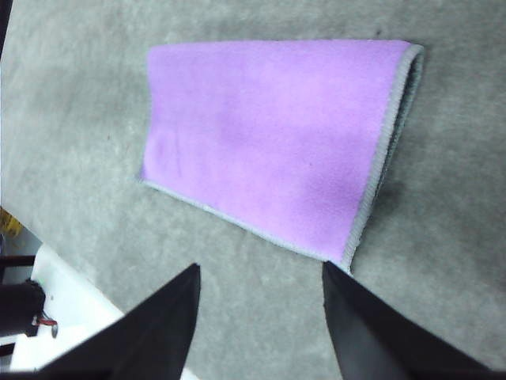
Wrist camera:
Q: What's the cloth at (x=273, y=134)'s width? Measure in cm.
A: Around 13.0 cm, I'd say.
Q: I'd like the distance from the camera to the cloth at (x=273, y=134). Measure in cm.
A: It's 24.4 cm away.
